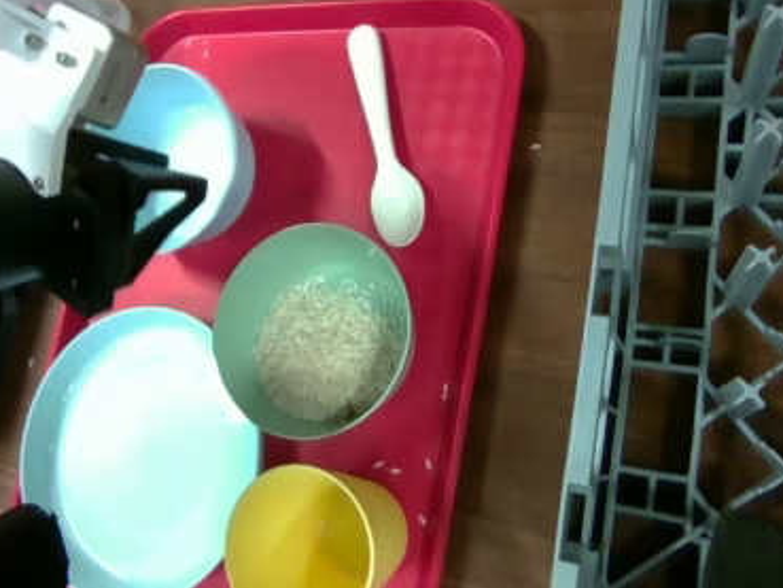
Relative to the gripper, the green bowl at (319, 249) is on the left.
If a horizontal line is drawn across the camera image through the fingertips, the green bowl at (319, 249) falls above it.
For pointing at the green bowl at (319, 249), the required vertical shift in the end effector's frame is down.
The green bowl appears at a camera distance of 40cm.
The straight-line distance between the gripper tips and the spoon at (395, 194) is 33cm.
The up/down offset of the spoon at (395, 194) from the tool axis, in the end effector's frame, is 5cm down.
